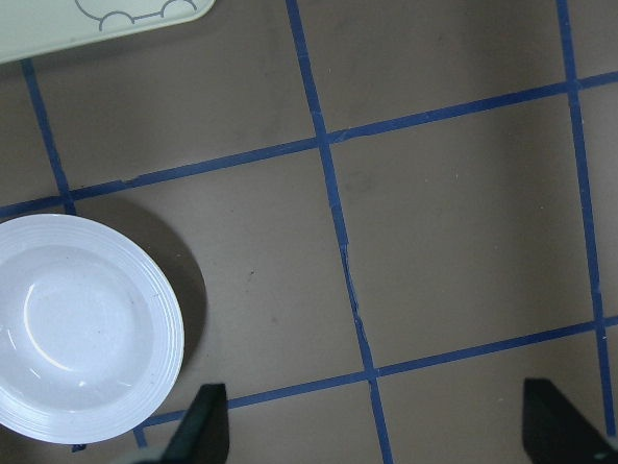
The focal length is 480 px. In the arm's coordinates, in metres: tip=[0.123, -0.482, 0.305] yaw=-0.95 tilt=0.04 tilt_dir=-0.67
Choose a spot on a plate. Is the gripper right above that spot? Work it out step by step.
Plate: pixel (91, 323)
Spot straight below the gripper: (337, 244)
Offset right in the picture ≈ -0.240 m
Offset up in the picture ≈ -0.071 m
Picture right, in the arm's axes = (cos(yaw), sin(yaw)) = (cos(-0.95), sin(-0.95)) = (0.582, -0.813)
Picture up, in the arm's axes = (-sin(yaw), cos(yaw)) = (0.813, 0.582)
Move = offset right × picture right + offset up × picture up = -0.240 × (0.582, -0.813) + (-0.071) × (0.813, 0.582) = (-0.197, 0.154) m
Goal = tip + move = (0.123, -0.482) + (-0.197, 0.154) = (-0.074, -0.328) m
Length of the move = √((-0.197)² + 0.154²) = 0.250 m
Lined up (within 0.02 m)? 0.250 ≥ 0.02, so no
